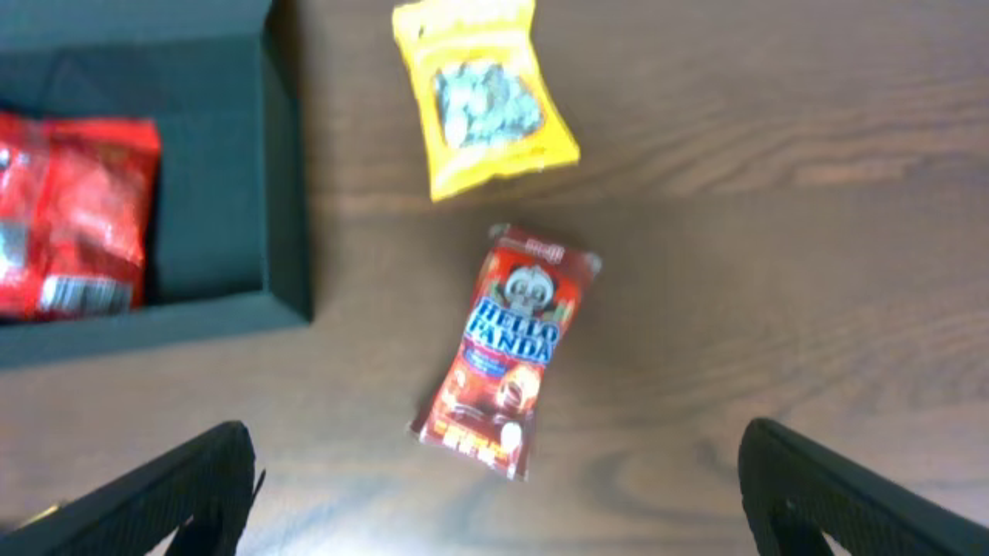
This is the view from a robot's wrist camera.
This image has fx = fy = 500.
Q: How far does the arm still need to advance before the fingertips are even with the orange-red snack packet seen at (536, 272)? Round it.
A: Roughly 21 cm
Q: Q: how far are the fingertips from the yellow packet seen at (496, 132)? Round it.
A: Roughly 30 cm
Q: sideways offset the orange-red snack packet seen at (536, 272) vs gripper
Round it.
A: Right by 3 cm
